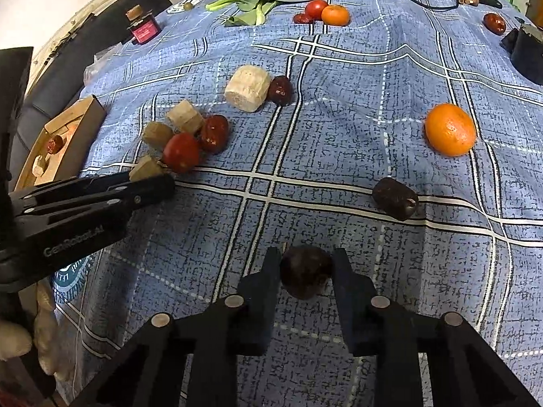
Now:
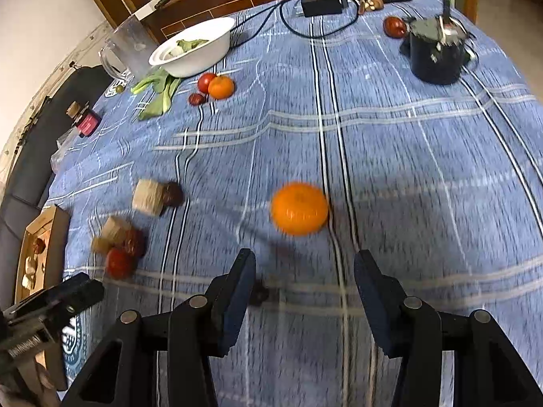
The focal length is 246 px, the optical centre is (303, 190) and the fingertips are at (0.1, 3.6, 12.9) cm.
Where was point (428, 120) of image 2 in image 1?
[529, 103]
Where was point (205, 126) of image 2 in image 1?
[323, 40]
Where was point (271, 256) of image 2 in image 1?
[418, 169]
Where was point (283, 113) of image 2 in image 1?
[415, 51]
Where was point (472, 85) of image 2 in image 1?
out of view
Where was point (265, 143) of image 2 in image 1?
[403, 68]
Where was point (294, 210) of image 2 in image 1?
[456, 125]
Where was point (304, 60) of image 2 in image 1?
[424, 19]
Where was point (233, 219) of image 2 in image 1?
[366, 127]
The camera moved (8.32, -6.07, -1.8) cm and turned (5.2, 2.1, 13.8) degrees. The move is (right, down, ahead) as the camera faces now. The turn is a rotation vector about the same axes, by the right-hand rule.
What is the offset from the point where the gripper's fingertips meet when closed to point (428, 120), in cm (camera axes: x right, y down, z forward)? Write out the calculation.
Match in image 1: (529, 103)
Lens distortion: too large to triangulate
Depth by eye ≈ 18.6 cm
Right of the camera ≈ 10.8 cm
Down from the camera ≈ -6.0 cm
Offset = (right, down, depth) - fingertips = (10.8, -6.0, 18.6) - (0.1, 3.6, 12.9) = (10.7, -9.6, 5.7) cm
Between the fingers? no
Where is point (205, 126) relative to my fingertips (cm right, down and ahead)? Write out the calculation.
Match in image 1: (323, 40)
Lens distortion: too large to triangulate
Depth by eye ≈ 24.3 cm
Right of the camera ≈ -10.5 cm
Down from the camera ≈ -6.9 cm
Offset = (right, down, depth) - fingertips = (-10.5, -6.9, 24.3) - (0.1, 3.6, 12.9) = (-10.6, -10.5, 11.4) cm
Between the fingers? no
